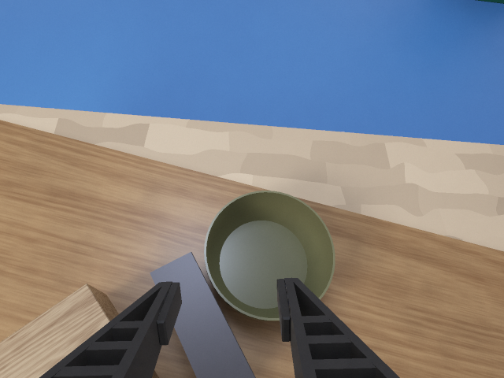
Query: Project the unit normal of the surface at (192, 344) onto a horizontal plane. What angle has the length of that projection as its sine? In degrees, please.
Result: 0
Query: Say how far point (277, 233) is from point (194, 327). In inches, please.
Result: 5
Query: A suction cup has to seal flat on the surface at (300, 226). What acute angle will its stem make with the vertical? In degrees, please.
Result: 66
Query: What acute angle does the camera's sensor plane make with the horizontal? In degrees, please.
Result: 28
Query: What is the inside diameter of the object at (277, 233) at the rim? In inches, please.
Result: 4
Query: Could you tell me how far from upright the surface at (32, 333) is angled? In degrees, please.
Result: 90
